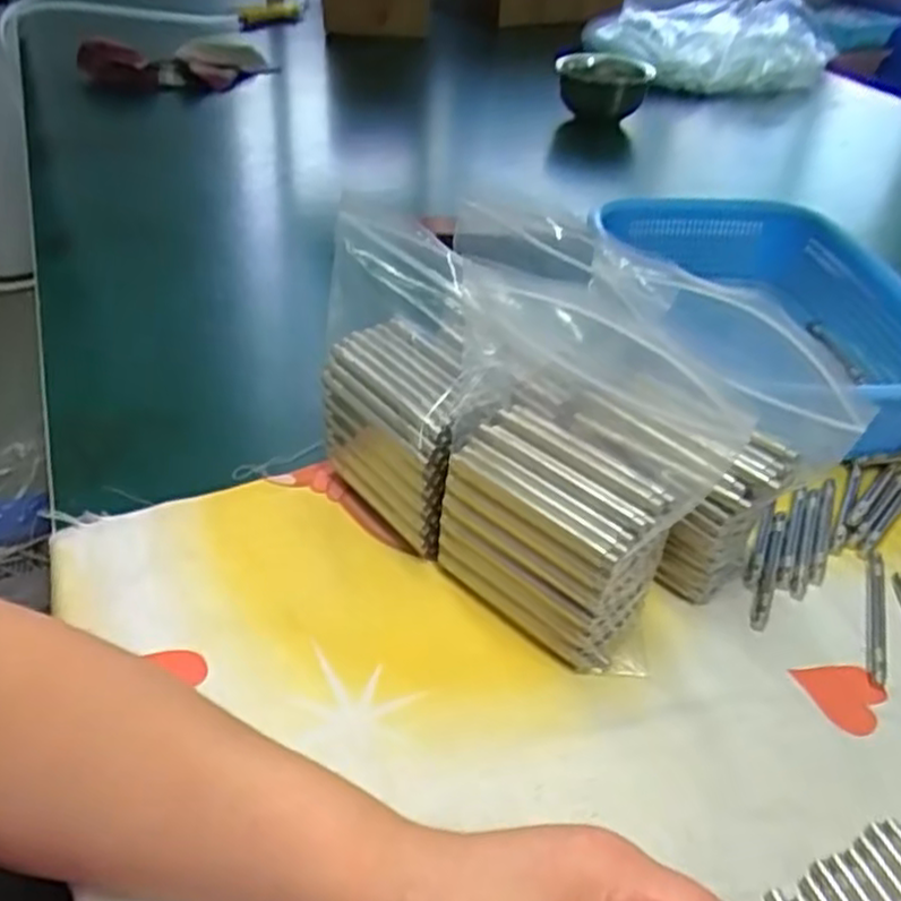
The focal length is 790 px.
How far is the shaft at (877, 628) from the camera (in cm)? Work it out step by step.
Endpoints: (876, 552), (876, 684)
Real span ≈ 6.9 cm
Span in the image = 684 − 552 = 132 px
Depth = focal length × real span ÷ span in the image = 790 × 6.9 ÷ 132 = 41.3 cm
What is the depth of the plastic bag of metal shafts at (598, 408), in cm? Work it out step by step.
Endpoints: (343, 205), (754, 505)
Real span ≈ 26.6 cm
Span in the image = √((754 − 343)² + (505 − 205)²) = 509 px
Depth = focal length × real span ÷ span in the image = 790 × 26.6 ÷ 509 = 41.3 cm
